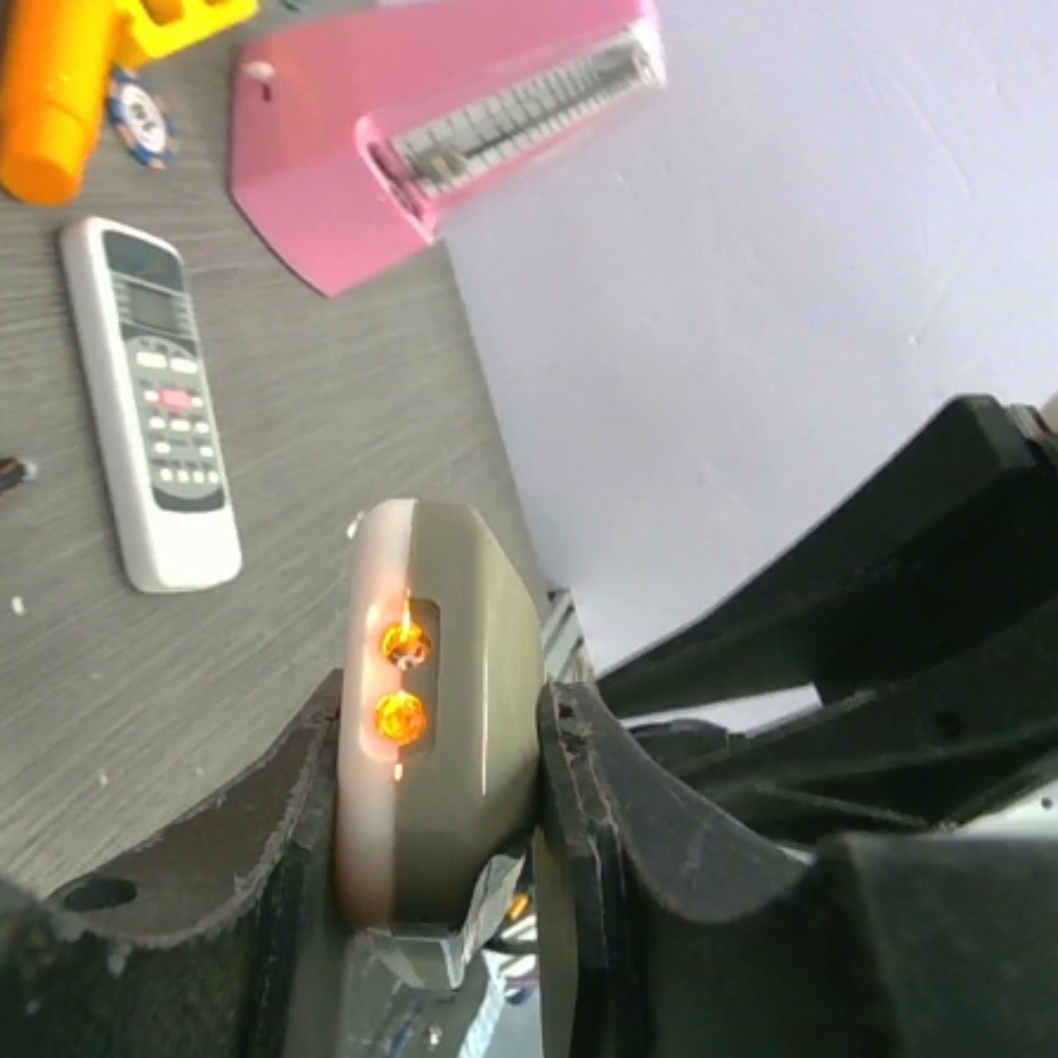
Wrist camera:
which way must the white remote travel sideways to end up centred in the photo?
A. left
B. right

B

camera fixed. does the poker chip move left or right to get centred horizontally?
A. right
B. left

A

